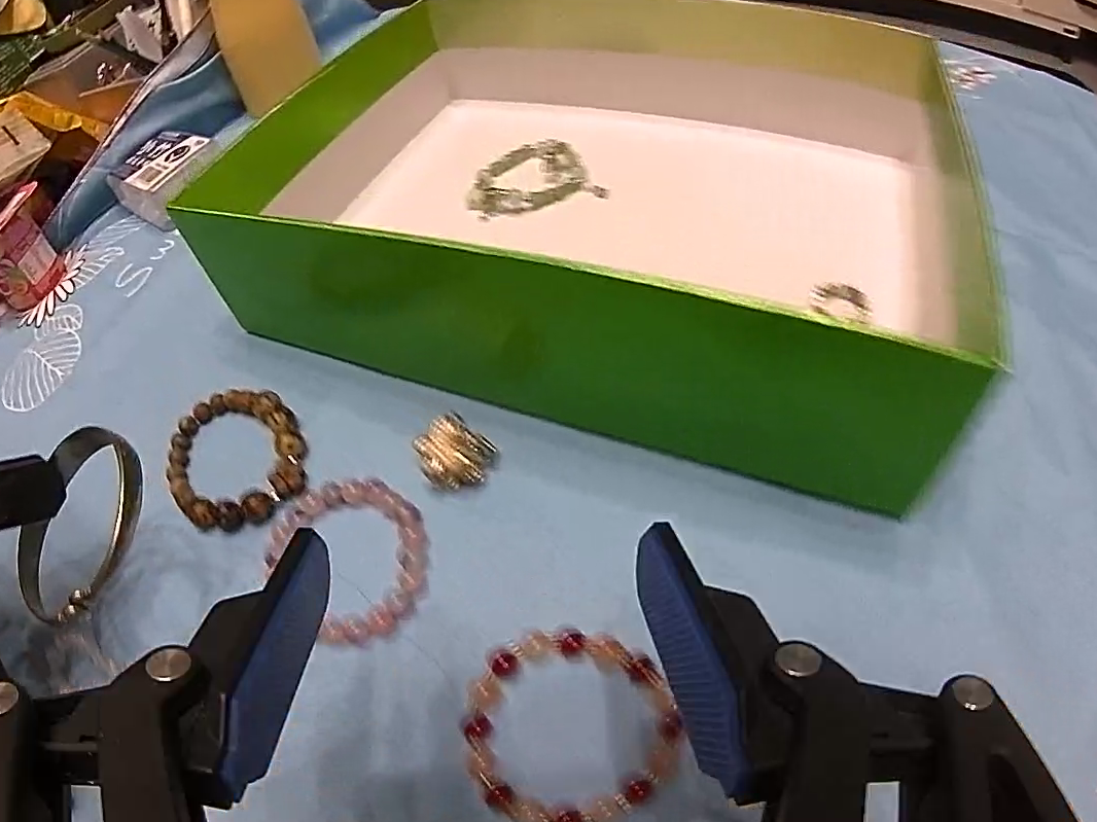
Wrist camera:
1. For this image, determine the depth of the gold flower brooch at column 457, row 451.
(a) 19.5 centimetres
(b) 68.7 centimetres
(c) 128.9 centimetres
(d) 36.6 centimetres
a
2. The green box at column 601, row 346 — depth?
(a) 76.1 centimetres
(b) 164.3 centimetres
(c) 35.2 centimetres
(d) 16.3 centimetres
d
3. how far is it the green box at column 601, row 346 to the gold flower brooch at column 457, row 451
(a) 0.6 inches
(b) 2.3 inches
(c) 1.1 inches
b
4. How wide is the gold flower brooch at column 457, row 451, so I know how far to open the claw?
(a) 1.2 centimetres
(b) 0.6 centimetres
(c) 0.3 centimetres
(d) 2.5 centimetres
d
